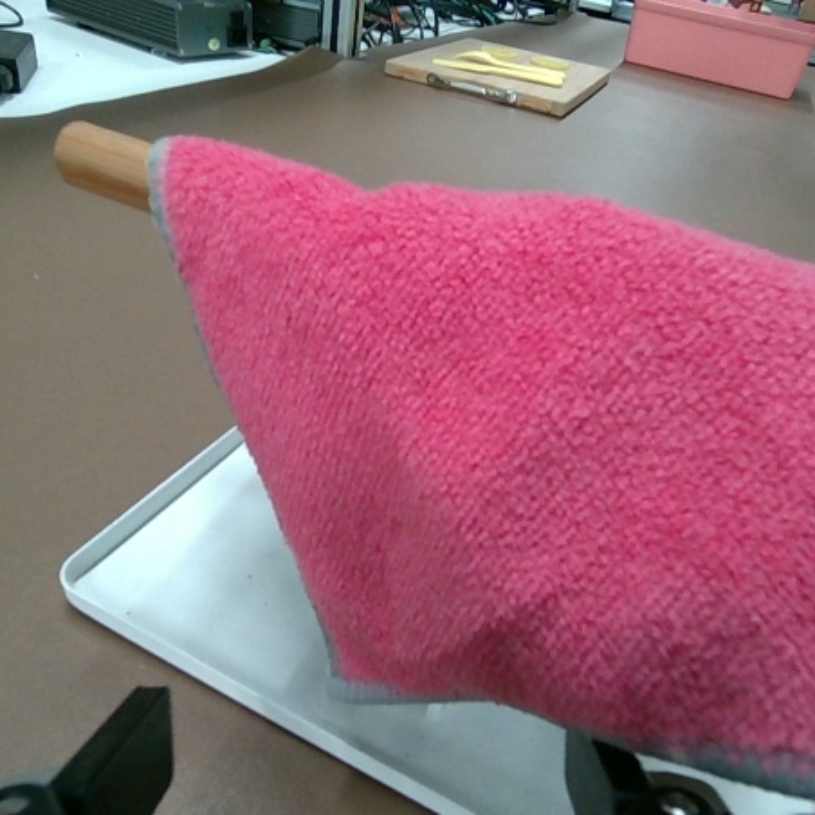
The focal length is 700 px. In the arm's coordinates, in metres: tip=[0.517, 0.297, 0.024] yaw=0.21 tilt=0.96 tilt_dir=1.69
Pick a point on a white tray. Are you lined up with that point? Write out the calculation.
White tray: at (190, 576)
Spot straight below the gripper: (371, 704)
Error right in the picture ~ -0.059 m
Error up in the picture ~ 0.062 m
Picture right, in the arm's axes = (cos(yaw), sin(yaw)) = (cos(0.21), sin(0.21)) = (0.978, 0.208)
Picture up, in the arm's axes = (-sin(yaw), cos(yaw)) = (-0.208, 0.978)
Move = error right * picture right + error up * picture up = -0.059 * (0.978, 0.208) + 0.062 * (-0.208, 0.978) = (-0.071, 0.048) m
Target = tip + move = (0.517, 0.297) + (-0.071, 0.048) = (0.446, 0.345) m
Length of the move = sqrt((-0.071)**2 + 0.048**2) = 0.086 m
Lined up (within 0.02 m)? 0.086 >= 0.02, so no
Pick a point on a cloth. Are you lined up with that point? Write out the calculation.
Cloth: at (583, 449)
Spot straight below the gripper: (371, 704)
Error right in the picture ~ 0.026 m
Error up in the picture ~ -0.003 m
Picture right, in the arm's axes = (cos(yaw), sin(yaw)) = (cos(0.21), sin(0.21)) = (0.978, 0.208)
Picture up, in the arm's axes = (-sin(yaw), cos(yaw)) = (-0.208, 0.978)
Move = error right * picture right + error up * picture up = 0.026 * (0.978, 0.208) + (-0.003) * (-0.208, 0.978) = (0.026, 0.002) m
Target = tip + move = (0.517, 0.297) + (0.026, 0.002) = (0.543, 0.299) m
Length of the move = sqrt(0.026**2 + 0.002**2) = 0.026 m
Lined up (within 0.02 m)? 0.026 >= 0.02, so no
